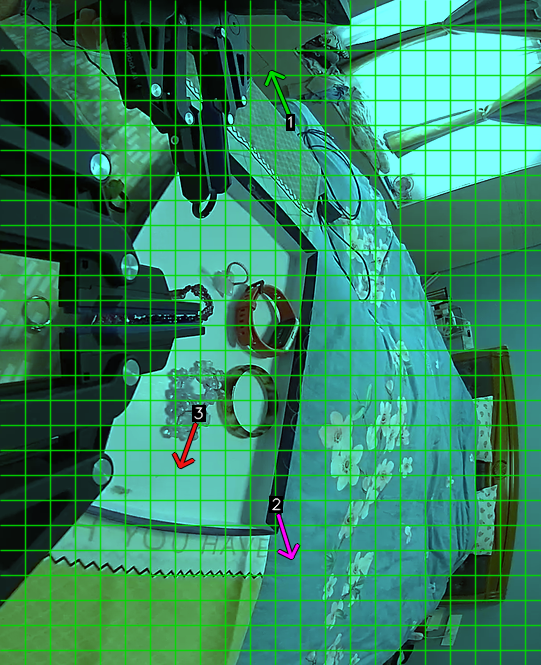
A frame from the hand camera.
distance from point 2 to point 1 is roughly 231 centimetres
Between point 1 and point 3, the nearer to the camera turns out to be point 3.
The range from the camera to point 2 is 37 centimetres.
